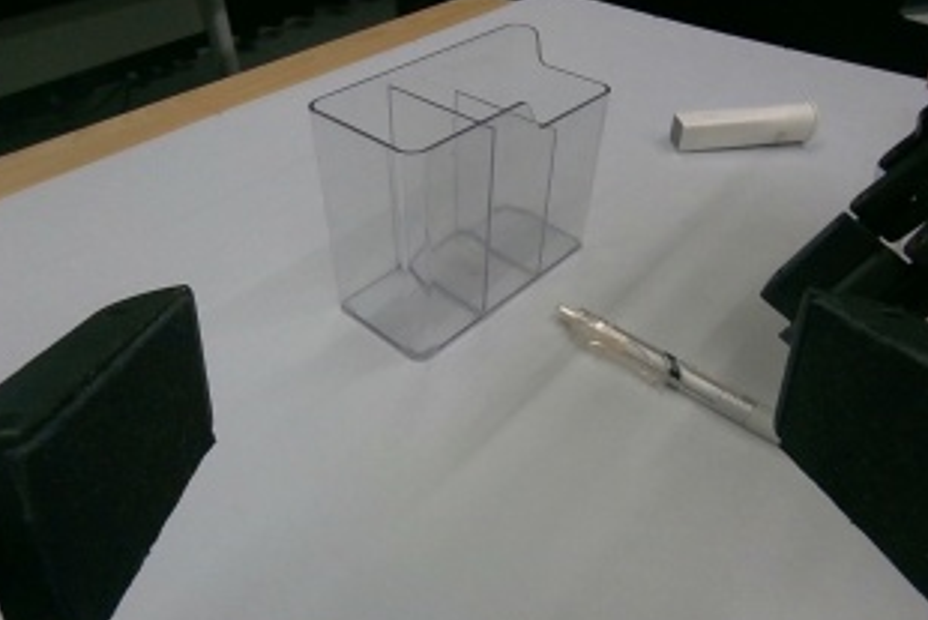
Q: need width of the organizer @ (456, 181)
No need to be exact.
A: 13 cm
Q: Which sits further from the lens, the organizer @ (456, 181) or the cylinder @ (737, 127)?
A: the cylinder
Q: Guess how far the pen @ (666, 372) is from the lens. No need to be exact.
A: 28 cm
